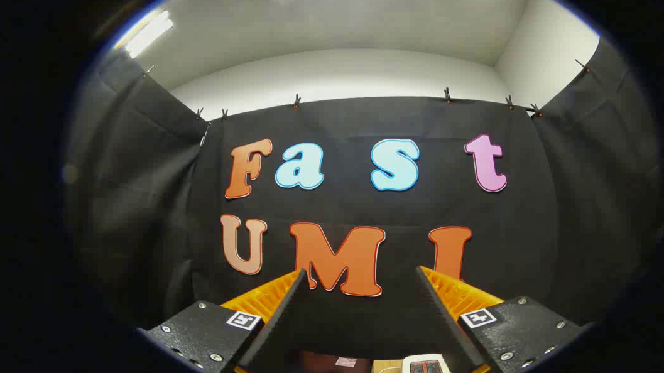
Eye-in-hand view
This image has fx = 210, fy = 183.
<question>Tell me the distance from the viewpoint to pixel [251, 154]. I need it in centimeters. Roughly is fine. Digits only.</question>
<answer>96</answer>
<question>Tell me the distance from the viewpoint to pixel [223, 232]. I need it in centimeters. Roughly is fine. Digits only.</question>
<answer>86</answer>
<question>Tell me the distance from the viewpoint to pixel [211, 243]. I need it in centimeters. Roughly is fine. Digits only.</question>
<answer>87</answer>
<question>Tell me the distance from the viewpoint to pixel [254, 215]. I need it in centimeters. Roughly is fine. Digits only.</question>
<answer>83</answer>
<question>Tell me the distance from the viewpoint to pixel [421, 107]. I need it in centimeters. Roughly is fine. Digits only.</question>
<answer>75</answer>
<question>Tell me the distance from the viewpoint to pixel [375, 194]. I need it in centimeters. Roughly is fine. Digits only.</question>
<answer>68</answer>
